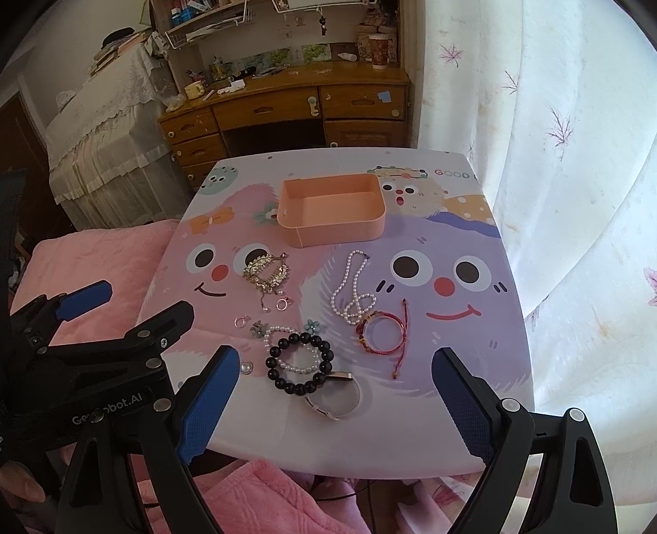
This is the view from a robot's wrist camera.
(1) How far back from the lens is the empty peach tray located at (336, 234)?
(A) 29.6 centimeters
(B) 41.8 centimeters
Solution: B
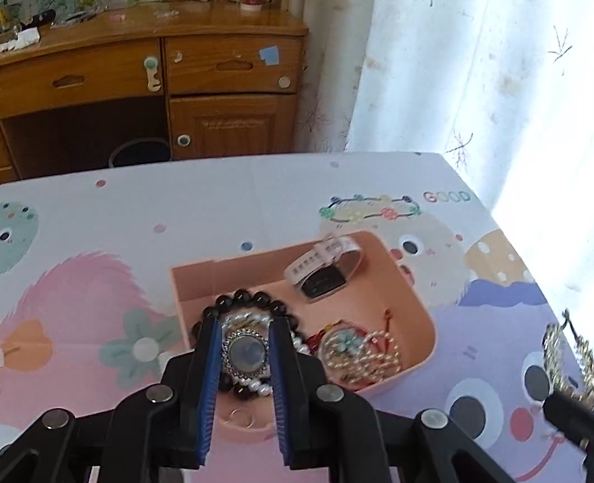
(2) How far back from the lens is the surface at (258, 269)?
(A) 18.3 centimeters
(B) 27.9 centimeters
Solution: B
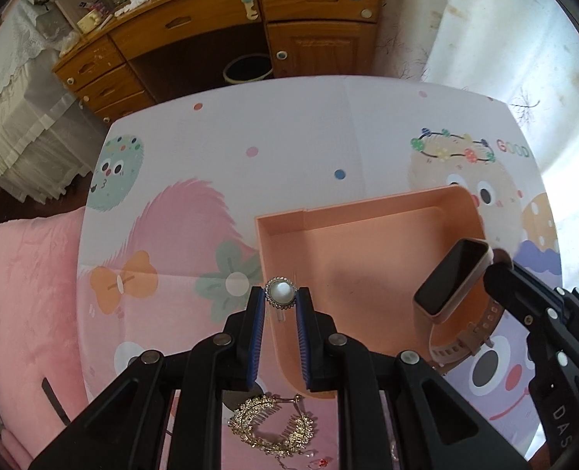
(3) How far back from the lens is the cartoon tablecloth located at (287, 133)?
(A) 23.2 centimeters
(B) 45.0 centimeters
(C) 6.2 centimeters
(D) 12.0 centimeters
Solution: A
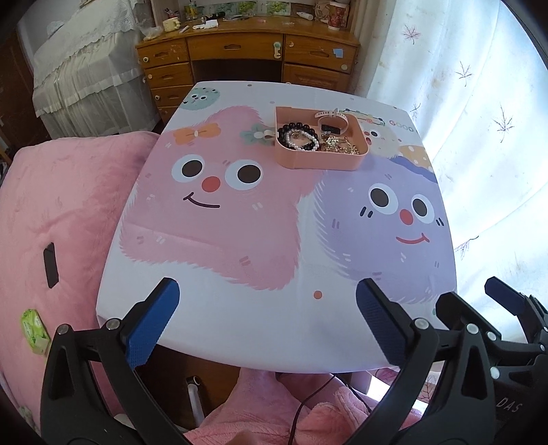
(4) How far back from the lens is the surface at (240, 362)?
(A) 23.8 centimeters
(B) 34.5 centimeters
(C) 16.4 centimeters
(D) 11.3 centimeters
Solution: A
